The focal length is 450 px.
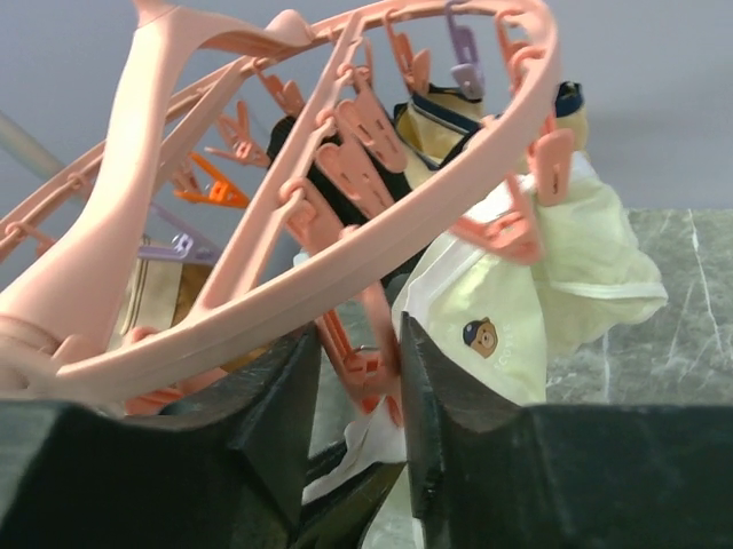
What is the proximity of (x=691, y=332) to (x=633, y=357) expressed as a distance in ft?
0.199

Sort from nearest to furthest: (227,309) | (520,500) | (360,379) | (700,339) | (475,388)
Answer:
(520,500) → (475,388) → (227,309) → (360,379) → (700,339)

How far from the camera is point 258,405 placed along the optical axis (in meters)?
0.079

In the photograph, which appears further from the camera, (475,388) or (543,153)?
(543,153)

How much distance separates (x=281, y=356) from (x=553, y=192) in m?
0.131

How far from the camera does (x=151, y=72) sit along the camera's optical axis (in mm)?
183

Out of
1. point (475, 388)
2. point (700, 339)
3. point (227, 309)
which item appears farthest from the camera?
point (700, 339)

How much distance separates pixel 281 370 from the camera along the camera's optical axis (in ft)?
0.323

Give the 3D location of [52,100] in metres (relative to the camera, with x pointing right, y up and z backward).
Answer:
(-0.334, 0.178, -0.461)

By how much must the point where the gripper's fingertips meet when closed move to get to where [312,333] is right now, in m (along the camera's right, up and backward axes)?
(-0.012, 0.001, 0.023)

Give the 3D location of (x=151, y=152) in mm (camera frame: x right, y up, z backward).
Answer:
(-84, 45, -169)

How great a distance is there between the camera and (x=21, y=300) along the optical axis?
0.424 ft

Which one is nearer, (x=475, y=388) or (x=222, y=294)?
(x=475, y=388)

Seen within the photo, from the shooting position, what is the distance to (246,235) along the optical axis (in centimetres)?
13.2

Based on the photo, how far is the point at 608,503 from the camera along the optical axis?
30 millimetres

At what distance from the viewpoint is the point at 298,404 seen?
96 mm

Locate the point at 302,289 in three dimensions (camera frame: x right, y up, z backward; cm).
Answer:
(-1.8, -0.4, -10.9)

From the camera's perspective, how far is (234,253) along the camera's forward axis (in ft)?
0.414

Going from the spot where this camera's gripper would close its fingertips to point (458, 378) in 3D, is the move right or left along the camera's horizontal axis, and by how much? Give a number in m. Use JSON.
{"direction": "right", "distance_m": 0.023}

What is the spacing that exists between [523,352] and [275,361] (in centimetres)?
14.1

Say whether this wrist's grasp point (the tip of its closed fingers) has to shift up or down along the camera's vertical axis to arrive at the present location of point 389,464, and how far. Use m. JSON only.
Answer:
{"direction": "down", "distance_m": 0.048}

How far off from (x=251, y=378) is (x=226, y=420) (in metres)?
0.026

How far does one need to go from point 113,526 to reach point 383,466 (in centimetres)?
12.6

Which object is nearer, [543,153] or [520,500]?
[520,500]

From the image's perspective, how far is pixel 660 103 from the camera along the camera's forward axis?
44.8 centimetres

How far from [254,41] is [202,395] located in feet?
0.720

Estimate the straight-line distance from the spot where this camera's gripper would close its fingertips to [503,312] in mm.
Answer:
84
